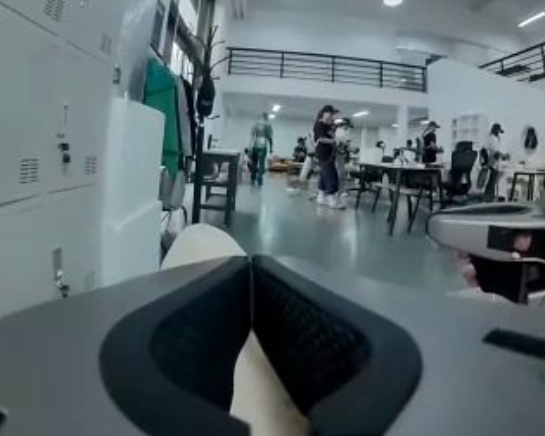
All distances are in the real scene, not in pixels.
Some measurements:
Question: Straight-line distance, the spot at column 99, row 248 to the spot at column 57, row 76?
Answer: approx. 688 millimetres

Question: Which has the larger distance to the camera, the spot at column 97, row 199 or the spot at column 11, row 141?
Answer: the spot at column 97, row 199

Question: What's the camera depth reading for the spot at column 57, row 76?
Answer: approx. 518 millimetres

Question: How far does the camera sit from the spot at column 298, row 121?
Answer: approx. 5513 millimetres

